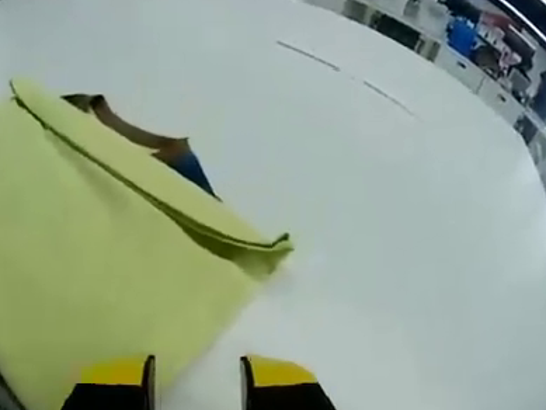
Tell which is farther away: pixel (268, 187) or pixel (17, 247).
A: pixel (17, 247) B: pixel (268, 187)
B
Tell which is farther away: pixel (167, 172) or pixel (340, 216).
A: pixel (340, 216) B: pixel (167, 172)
A
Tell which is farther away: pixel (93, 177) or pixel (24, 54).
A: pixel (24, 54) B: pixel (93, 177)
A
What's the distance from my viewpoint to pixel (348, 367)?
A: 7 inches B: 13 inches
A
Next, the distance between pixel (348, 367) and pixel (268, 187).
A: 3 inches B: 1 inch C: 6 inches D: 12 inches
C
